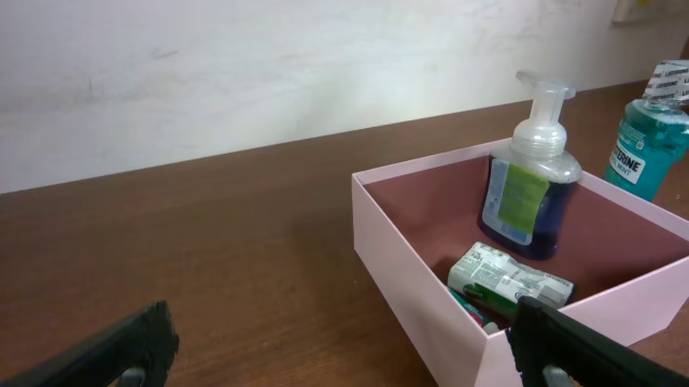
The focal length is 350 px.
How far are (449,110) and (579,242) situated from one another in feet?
1.474

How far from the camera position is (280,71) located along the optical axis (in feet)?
1.876

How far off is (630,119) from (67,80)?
69.0 centimetres

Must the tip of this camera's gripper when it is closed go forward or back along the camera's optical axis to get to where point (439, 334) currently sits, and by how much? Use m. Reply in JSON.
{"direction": "forward", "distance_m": 0.131}

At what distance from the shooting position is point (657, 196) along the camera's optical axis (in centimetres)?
42.8

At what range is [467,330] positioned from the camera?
191 mm

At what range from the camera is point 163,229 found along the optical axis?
431 mm

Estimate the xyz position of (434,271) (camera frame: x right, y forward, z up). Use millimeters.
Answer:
(87, 343, -76)

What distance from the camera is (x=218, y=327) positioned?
0.304m

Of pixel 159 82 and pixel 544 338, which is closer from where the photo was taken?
pixel 544 338

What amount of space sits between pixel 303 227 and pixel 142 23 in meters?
0.366

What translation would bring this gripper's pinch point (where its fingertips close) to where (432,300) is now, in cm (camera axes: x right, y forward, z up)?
(5.7, 12.9, -3.5)

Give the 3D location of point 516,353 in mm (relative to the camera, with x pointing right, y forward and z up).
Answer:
(46, 93, -43)

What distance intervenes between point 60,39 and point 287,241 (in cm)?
41.3

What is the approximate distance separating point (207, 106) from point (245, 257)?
30.1cm

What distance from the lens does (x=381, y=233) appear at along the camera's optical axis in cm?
28.7

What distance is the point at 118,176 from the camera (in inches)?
21.91

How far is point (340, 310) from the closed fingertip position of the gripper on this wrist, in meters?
0.229

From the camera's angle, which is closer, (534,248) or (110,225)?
(534,248)

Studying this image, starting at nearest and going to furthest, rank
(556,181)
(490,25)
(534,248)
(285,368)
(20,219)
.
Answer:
(285,368) < (556,181) < (534,248) < (20,219) < (490,25)

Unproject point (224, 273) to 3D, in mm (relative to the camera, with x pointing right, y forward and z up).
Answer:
(-125, 361, -82)

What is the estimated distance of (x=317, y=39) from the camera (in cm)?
56.4

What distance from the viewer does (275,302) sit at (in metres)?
0.325

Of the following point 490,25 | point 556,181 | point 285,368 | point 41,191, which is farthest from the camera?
point 490,25

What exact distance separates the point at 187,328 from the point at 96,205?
29.6 centimetres

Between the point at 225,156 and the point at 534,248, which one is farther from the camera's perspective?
the point at 225,156

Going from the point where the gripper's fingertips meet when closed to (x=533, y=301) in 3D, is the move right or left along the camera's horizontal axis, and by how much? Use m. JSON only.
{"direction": "right", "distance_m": 0.049}
